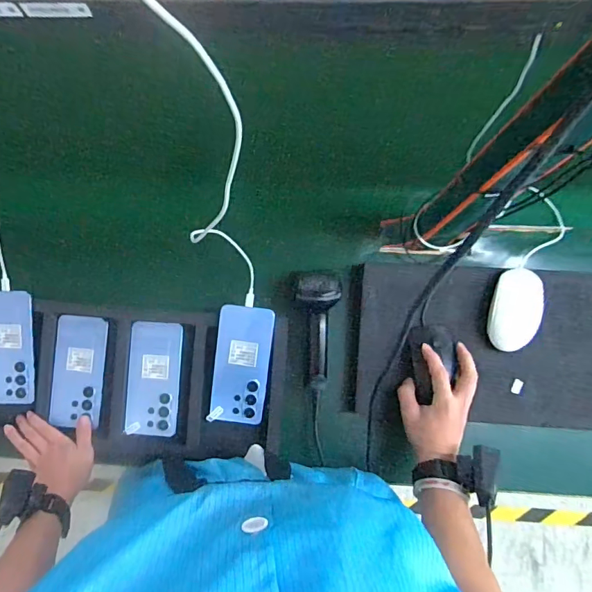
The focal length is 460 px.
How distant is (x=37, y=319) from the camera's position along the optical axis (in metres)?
0.628

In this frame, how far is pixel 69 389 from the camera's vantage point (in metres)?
0.628

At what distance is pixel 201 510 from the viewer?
34.7 centimetres

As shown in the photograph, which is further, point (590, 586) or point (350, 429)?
point (590, 586)

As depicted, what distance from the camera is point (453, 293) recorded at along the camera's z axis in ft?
2.218

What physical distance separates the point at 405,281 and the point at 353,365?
14.2cm

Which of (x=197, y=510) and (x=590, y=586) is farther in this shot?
(x=590, y=586)

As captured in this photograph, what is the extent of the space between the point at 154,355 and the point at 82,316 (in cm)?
12.2

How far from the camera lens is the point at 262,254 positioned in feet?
2.107

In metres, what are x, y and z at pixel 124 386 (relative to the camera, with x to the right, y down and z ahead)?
(-0.256, 0.134, 0.638)

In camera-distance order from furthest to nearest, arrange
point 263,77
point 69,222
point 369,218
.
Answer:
1. point 369,218
2. point 69,222
3. point 263,77

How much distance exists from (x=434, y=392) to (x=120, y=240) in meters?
0.472

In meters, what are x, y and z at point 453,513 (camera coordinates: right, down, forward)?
(0.176, 0.249, 0.526)

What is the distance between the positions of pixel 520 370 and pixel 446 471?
0.651 feet

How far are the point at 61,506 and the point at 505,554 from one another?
1.326 metres

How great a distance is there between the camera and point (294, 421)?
2.122 feet

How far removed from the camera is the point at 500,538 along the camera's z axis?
4.438 ft

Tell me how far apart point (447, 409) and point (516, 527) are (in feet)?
3.310

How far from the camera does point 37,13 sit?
269mm

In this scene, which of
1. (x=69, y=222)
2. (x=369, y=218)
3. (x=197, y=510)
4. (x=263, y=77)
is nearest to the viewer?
(x=197, y=510)

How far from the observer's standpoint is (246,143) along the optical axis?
58.3 centimetres

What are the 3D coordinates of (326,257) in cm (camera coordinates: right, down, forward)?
(4.1, -5.4, 70.0)

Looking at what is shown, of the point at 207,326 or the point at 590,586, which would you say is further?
the point at 590,586
